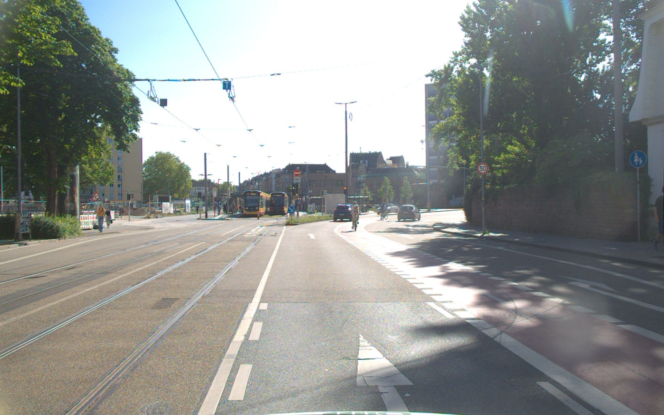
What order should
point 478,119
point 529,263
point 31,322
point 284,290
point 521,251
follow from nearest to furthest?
point 31,322, point 284,290, point 529,263, point 521,251, point 478,119

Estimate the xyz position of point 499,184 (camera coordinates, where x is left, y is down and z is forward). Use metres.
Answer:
(-11.44, -1.32, 39.44)

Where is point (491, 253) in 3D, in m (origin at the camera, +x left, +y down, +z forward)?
(-5.15, 1.57, 18.65)

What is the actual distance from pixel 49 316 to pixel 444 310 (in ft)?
19.0

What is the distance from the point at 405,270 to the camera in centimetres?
1356

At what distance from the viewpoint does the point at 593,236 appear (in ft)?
76.3

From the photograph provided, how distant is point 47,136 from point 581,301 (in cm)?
2774

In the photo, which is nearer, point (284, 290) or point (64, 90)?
point (284, 290)

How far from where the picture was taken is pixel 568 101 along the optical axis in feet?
107

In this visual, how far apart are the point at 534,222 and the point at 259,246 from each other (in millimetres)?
15097

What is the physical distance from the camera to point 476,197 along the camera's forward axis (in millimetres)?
38654

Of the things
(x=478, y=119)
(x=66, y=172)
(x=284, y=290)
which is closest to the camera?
(x=284, y=290)

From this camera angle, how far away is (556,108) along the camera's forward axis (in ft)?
107

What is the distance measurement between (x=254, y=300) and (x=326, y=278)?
2.92m

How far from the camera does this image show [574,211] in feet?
81.3

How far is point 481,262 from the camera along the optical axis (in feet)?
50.9

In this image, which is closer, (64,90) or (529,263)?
(529,263)

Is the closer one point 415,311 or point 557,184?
point 415,311

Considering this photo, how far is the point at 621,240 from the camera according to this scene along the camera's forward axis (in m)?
21.3

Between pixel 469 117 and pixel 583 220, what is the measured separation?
13.9 meters

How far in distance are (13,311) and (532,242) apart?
62.2ft

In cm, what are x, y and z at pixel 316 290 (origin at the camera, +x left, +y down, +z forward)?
(38, 152, 1031)

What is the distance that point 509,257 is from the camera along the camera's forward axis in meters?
17.1
